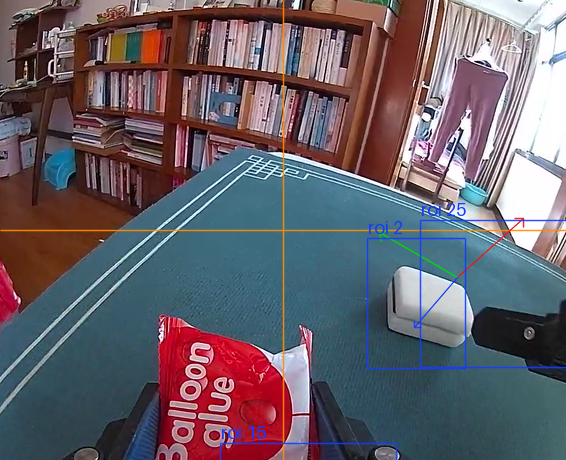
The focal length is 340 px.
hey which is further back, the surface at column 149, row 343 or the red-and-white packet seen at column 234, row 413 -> The surface at column 149, row 343.
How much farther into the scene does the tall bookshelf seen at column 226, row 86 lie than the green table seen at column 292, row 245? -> 1.021 m.
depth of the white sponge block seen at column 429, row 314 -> 0.206 m.
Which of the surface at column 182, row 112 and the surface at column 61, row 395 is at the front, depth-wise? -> The surface at column 61, row 395.
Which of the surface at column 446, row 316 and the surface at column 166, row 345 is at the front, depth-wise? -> The surface at column 166, row 345.
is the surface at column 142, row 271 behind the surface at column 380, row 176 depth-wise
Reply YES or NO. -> NO.
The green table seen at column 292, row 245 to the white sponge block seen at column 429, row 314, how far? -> 0.128 m.
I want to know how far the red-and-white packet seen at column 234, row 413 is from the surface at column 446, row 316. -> 0.170 m.
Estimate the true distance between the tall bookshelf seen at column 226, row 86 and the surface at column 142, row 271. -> 1.260 m.
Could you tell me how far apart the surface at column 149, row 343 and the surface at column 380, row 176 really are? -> 1.286 m.
